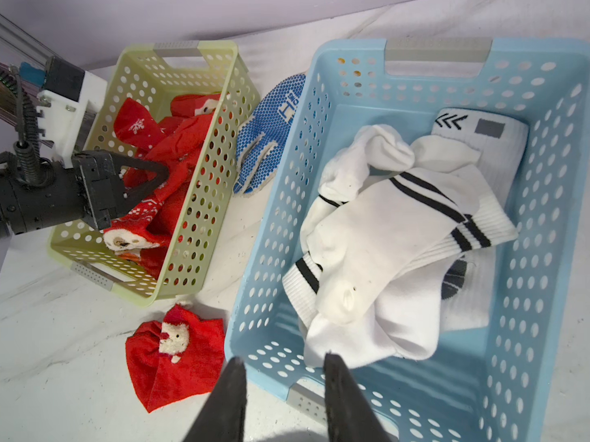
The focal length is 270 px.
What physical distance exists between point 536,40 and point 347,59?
0.142 m

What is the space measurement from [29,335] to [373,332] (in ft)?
1.844

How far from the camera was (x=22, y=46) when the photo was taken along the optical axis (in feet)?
1.721

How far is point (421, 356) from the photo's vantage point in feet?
0.702

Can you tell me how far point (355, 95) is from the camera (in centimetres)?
31.2

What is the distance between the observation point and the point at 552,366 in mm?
169

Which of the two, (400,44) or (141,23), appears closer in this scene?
(400,44)

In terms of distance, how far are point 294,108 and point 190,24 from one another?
0.265 metres

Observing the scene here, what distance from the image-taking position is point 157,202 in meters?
0.317

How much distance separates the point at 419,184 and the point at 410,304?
95 mm

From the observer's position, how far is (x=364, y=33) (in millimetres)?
353

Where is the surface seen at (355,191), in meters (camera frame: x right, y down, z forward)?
(0.052, -0.025, 0.239)

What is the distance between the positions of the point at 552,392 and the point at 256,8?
0.532 m

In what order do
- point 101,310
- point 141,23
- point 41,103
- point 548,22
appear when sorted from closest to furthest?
1. point 41,103
2. point 548,22
3. point 101,310
4. point 141,23

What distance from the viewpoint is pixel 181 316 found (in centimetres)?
32.9

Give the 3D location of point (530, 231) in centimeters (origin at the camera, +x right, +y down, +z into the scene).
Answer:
(18.1, 0.7, 22.1)

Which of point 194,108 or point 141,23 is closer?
point 194,108

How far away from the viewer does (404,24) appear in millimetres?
338

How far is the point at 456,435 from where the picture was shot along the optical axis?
0.221 metres

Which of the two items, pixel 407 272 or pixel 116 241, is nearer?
pixel 407 272

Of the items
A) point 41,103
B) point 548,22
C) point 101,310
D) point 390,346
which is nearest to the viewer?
point 390,346

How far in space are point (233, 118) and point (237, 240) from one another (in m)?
0.143

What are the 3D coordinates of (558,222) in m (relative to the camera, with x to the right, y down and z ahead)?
(0.174, 0.001, 0.190)
